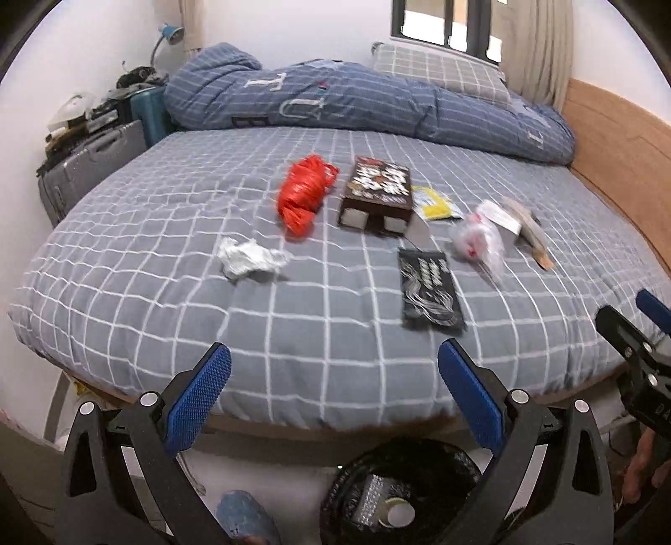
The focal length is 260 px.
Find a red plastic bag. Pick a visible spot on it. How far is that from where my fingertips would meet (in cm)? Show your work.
Where the fingertips would meet: pixel (332, 342), depth ≈ 13.1 cm
Red plastic bag: pixel (306, 184), depth ≈ 30.8 cm
Ahead = object depth - fingertip depth = 30.8 - 13.1 = 17.7 cm
Right of the fingertips ≈ -3.3 cm
Down from the fingertips ≈ -14.8 cm
Straight-line distance = sqrt(ahead^2 + right^2 + down^2) = sqrt(17.7^2 + (-3.3)^2 + (-14.8)^2) = 23.3 cm
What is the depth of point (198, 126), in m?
0.814
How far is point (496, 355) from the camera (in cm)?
20.1
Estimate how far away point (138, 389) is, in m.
0.196
